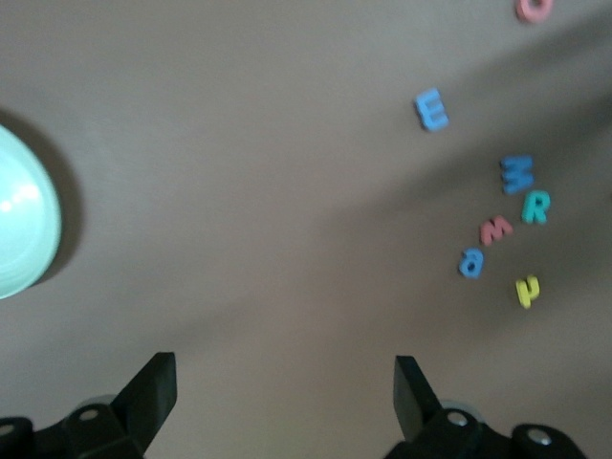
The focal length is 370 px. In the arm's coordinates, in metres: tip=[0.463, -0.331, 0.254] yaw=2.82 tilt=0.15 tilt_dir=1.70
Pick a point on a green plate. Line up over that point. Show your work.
Green plate: at (31, 215)
Spot straight below the gripper: (284, 238)
Offset right in the picture: about -0.261 m
Offset up in the picture: about 0.037 m
Picture right, in the arm's axes = (cos(yaw), sin(yaw)) = (cos(2.82), sin(2.82)) = (-0.949, 0.316)
Picture up, in the arm's axes = (-sin(yaw), cos(yaw)) = (-0.316, -0.949)
Move = offset right * picture right + offset up * picture up = -0.261 * (-0.949, 0.316) + 0.037 * (-0.316, -0.949) = (0.236, -0.118) m
Goal = tip + move = (0.463, -0.331) + (0.236, -0.118) = (0.699, -0.449) m
Length of the move = sqrt(0.236^2 + (-0.118)^2) = 0.264 m
Lined up before moving (within 0.02 m)? 0.264 >= 0.02, so no
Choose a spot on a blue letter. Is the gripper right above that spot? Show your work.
Blue letter: at (427, 102)
Spot straight below the gripper: (284, 238)
Offset right in the picture: about 0.154 m
Offset up in the picture: about 0.142 m
Picture right, in the arm's axes = (cos(yaw), sin(yaw)) = (cos(2.82), sin(2.82)) = (-0.949, 0.316)
Picture up, in the arm's axes = (-sin(yaw), cos(yaw)) = (-0.316, -0.949)
Move = offset right * picture right + offset up * picture up = 0.154 * (-0.949, 0.316) + 0.142 * (-0.316, -0.949) = (-0.191, -0.086) m
Goal = tip + move = (0.463, -0.331) + (-0.191, -0.086) = (0.272, -0.417) m
Length of the move = sqrt((-0.191)^2 + (-0.086)^2) = 0.209 m
Lined up (within 0.02 m)? 0.209 >= 0.02, so no
